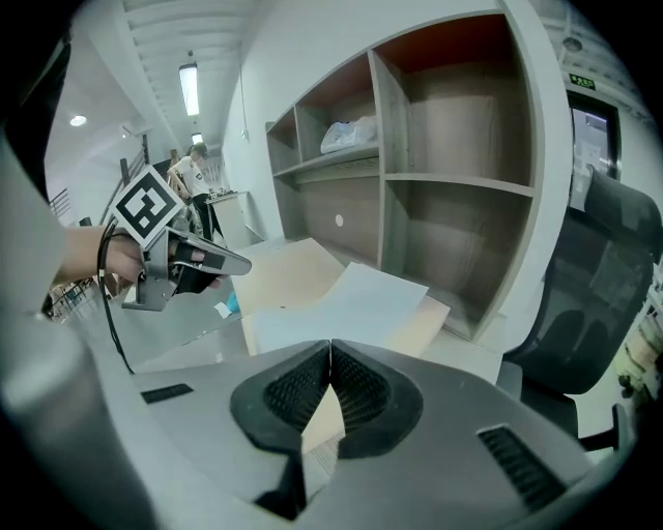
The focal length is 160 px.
what is distance between the point at (365, 182) and the point at (328, 280)
Use m. approximately 0.330 m
what is distance between the point at (267, 370) and the point at (315, 364)
Use m. approximately 0.032 m
what is distance between the point at (230, 230) and the point at (226, 259)
Use m. approximately 1.810 m
Find the distance between the point at (224, 237) and the camera. Use m. approximately 1.616 m
